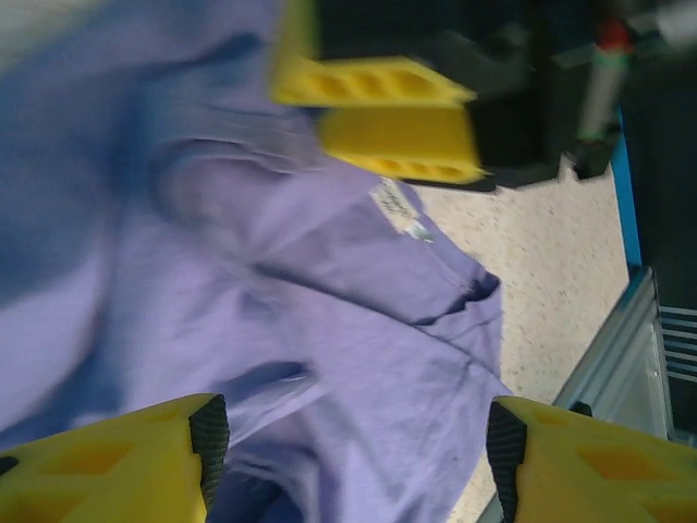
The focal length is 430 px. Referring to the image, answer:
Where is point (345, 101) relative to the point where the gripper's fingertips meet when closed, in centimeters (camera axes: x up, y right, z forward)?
(7.9, -0.2, 2.7)

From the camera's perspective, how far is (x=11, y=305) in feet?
0.430

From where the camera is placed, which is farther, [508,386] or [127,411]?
[508,386]

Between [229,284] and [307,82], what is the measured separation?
9.1cm

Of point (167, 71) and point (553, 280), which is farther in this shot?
point (553, 280)

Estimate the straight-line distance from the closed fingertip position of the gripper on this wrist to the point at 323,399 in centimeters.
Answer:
11.8

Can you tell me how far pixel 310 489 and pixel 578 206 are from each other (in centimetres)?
32.5

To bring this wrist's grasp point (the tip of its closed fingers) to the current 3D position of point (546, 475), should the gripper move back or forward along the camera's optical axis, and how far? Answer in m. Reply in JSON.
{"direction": "back", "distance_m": 0.026}

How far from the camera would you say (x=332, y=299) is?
202 millimetres

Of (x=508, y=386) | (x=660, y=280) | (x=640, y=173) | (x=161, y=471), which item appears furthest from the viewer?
(x=660, y=280)

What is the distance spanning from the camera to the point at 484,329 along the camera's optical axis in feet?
0.917

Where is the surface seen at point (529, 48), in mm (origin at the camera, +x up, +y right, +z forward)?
(52, 45, 104)

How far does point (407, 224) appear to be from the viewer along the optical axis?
237 millimetres

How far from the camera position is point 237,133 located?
16.1 cm

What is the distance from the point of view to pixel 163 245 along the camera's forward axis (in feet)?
0.513

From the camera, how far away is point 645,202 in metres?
0.467

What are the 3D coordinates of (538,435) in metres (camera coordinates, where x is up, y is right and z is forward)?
(-0.029, 0.032, 0.071)

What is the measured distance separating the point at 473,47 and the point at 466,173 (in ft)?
0.207

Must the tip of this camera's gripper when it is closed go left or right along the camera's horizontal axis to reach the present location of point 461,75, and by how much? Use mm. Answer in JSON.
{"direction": "right", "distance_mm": 24}

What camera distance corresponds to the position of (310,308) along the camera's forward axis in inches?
7.70

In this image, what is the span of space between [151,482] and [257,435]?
0.434 feet

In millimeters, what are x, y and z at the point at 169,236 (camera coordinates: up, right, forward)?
(9, -67, 157)

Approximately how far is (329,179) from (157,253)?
0.074m

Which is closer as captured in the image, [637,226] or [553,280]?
[553,280]

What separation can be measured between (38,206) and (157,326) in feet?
0.183

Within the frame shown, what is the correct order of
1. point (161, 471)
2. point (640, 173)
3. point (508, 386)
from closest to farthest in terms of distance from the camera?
1. point (161, 471)
2. point (508, 386)
3. point (640, 173)

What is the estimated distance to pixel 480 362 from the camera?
283 millimetres
